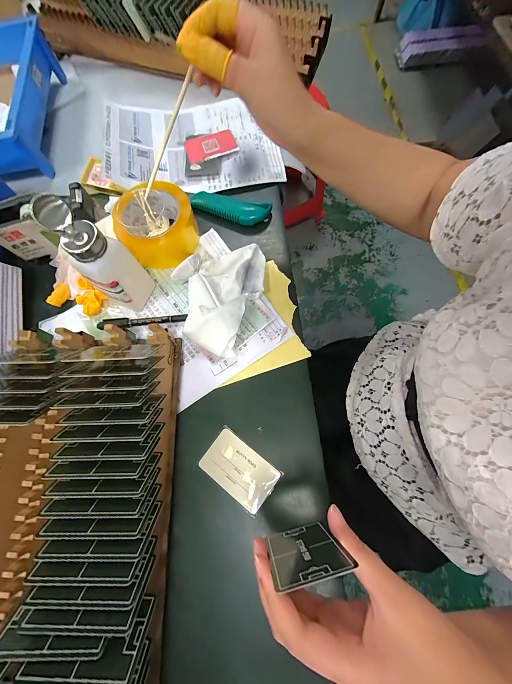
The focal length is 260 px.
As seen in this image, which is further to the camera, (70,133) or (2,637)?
(70,133)

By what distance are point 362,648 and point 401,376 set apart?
0.970 ft

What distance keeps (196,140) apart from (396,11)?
215.1 cm

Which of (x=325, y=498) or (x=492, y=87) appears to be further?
(x=492, y=87)

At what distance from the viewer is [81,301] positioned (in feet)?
1.216

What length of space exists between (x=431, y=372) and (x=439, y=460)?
3.30 inches

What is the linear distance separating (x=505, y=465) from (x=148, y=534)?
292 mm

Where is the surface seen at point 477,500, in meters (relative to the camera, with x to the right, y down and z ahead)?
(0.179, 0.129, 0.223)

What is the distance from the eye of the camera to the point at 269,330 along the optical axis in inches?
14.01

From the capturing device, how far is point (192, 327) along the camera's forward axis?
33.4cm

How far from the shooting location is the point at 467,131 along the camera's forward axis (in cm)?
135.7

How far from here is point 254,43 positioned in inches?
8.72

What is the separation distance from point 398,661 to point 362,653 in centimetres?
2.2

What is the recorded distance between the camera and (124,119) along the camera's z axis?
0.445 metres

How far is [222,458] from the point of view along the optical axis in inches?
12.24

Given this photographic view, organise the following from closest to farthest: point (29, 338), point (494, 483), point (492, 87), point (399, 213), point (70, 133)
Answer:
point (494, 483), point (29, 338), point (399, 213), point (70, 133), point (492, 87)

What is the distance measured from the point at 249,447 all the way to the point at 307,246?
1120mm

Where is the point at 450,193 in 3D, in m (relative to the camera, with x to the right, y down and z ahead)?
(0.190, -0.147, 0.267)

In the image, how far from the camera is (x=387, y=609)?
0.176 m

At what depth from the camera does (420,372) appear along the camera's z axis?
27.3 centimetres

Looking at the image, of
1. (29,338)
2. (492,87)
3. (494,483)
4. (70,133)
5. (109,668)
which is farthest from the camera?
(492,87)

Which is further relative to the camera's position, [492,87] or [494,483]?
[492,87]

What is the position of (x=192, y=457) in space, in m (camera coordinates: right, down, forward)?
(-0.079, 0.139, 0.313)
